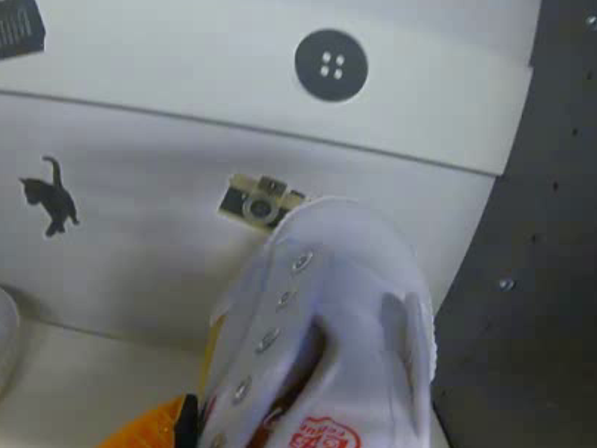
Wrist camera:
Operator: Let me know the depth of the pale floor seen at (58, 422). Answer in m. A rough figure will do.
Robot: approximately 0.20 m
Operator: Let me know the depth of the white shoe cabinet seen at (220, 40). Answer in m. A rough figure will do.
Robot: approximately 0.22 m
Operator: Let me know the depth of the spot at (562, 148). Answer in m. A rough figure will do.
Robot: approximately 0.21 m
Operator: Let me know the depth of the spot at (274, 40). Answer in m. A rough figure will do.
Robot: approximately 0.22 m
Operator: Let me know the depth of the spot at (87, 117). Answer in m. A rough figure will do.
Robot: approximately 0.23 m
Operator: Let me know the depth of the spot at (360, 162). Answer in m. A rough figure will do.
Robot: approximately 0.26 m
